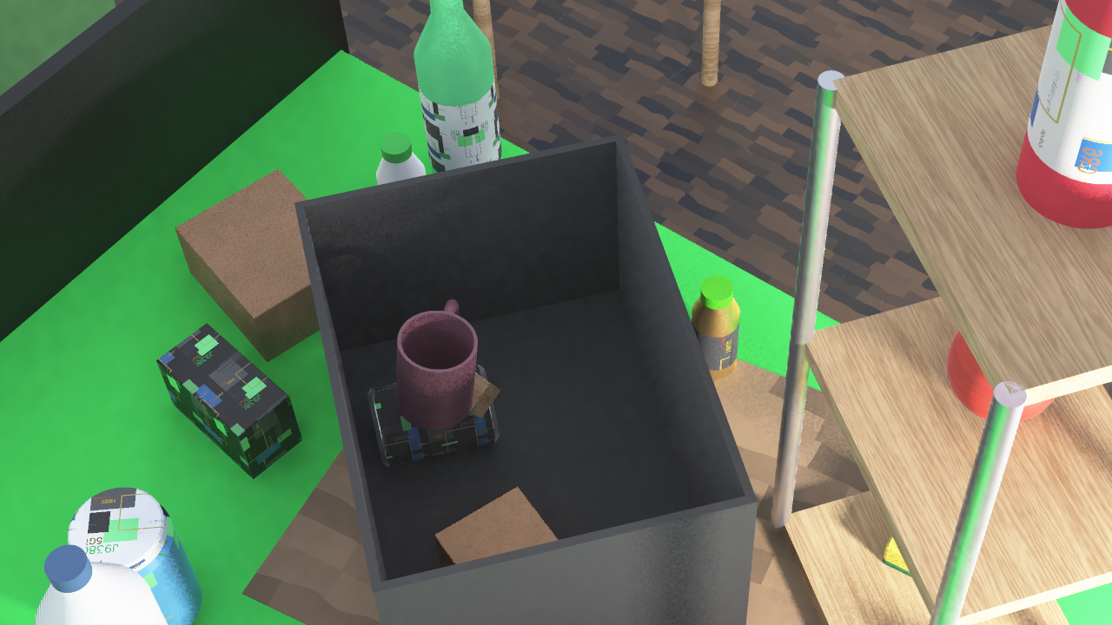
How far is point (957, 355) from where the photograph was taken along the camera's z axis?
1.229 meters

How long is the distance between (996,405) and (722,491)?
480mm

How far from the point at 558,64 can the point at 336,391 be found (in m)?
1.710

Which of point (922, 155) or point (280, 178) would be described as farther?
point (280, 178)

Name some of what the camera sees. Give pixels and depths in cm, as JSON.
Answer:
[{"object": "box", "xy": [255, 263], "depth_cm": 167.1}, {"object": "mug", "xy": [436, 350], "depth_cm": 151.1}]

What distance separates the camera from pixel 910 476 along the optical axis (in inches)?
48.65

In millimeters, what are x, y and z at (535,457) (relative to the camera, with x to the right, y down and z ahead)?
(-19, 136, 1601)

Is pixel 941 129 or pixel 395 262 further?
pixel 395 262

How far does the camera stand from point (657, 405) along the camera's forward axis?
5.349 feet

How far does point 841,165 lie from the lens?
284.5cm

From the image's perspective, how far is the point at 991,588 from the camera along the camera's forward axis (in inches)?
46.42

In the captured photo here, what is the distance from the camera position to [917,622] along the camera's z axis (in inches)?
57.70

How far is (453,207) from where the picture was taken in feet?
5.124

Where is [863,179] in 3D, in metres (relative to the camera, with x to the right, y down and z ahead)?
(0.506, -0.220, 2.824)

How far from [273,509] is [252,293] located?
21.2 centimetres

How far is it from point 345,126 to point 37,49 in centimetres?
76.9

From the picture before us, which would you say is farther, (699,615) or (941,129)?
(699,615)

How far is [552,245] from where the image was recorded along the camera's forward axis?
5.374 feet
